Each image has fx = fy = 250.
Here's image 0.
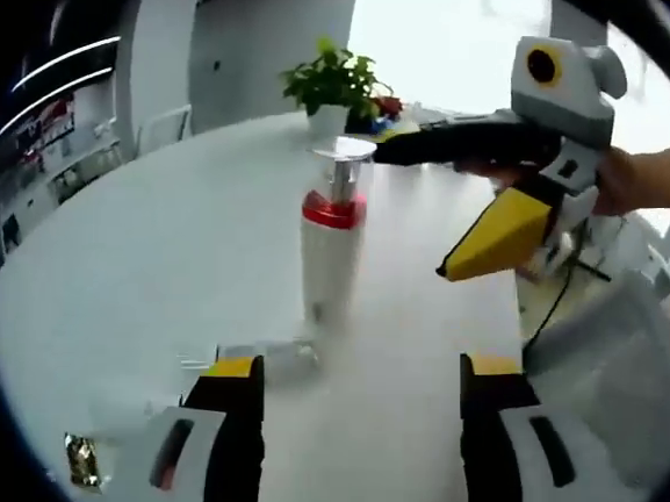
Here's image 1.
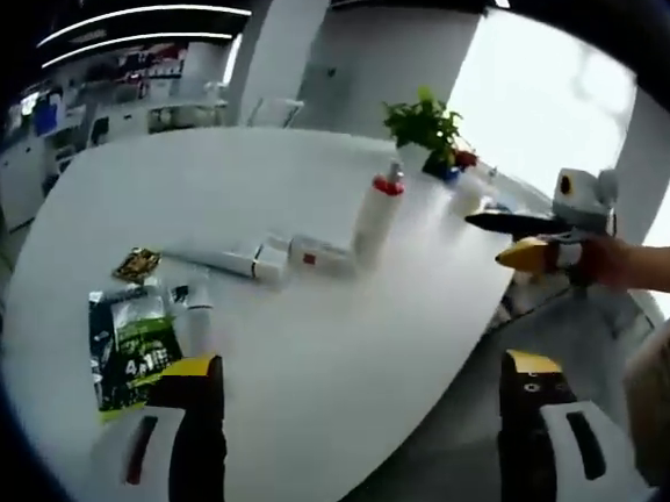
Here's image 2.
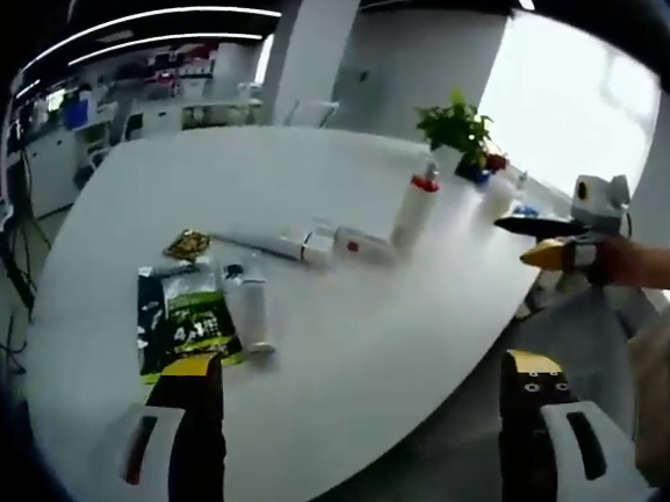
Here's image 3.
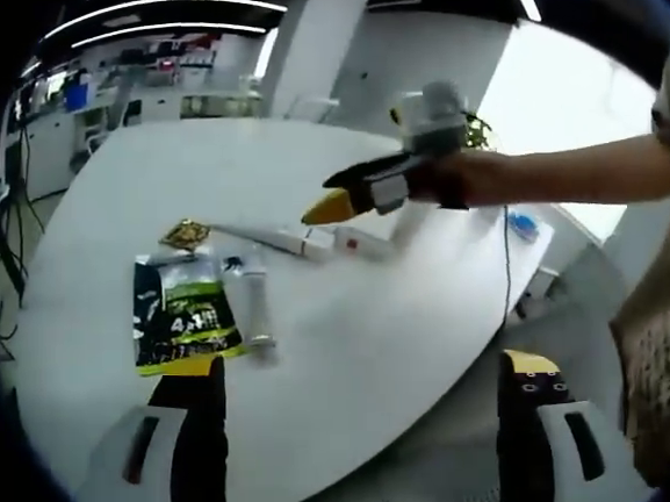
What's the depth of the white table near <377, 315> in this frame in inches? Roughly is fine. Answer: 12 inches
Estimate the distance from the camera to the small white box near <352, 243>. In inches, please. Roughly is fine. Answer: 15 inches
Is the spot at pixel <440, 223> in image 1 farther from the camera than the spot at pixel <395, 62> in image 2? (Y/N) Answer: N
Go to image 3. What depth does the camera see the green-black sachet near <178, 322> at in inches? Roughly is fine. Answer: 8 inches
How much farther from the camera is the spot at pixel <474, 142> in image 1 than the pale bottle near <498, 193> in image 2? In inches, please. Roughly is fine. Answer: 47 inches
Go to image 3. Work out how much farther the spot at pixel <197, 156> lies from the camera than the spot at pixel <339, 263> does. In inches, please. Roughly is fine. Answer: 7 inches
